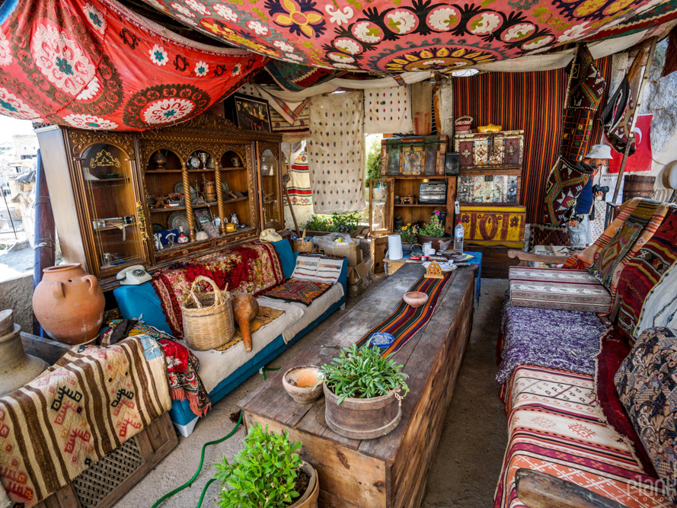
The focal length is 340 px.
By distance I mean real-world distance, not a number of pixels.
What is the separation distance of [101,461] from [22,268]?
1.97 meters

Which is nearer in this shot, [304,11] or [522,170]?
[304,11]

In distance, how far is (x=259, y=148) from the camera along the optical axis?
13.6ft

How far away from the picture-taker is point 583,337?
2238 millimetres

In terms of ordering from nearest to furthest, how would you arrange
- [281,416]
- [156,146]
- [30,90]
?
[281,416] < [30,90] < [156,146]

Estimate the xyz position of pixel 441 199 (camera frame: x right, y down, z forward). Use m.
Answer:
(1.57, -0.83, 5.23)

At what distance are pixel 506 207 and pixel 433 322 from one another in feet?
11.1

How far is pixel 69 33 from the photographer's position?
5.86 feet

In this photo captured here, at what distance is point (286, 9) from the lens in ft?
5.21

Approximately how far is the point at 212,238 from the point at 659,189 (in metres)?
6.93

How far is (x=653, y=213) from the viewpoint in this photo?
252cm

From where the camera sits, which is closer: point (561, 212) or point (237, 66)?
point (237, 66)

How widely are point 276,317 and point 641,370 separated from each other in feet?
8.14

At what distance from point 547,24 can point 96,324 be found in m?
3.20

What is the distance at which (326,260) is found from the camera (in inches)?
164

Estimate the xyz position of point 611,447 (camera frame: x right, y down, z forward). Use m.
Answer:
(1.13, 0.80, 1.42)

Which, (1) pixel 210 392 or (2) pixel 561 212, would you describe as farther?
(2) pixel 561 212

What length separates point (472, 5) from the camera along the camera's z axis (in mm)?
1499

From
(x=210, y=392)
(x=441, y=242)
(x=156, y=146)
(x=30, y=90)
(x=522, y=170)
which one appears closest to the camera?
(x=30, y=90)

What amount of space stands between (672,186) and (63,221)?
5894 mm

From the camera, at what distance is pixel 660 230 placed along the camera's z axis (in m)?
2.38

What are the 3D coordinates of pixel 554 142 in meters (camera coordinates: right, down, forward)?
(3.06, -1.57, 4.85)

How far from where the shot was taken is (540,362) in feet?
6.61
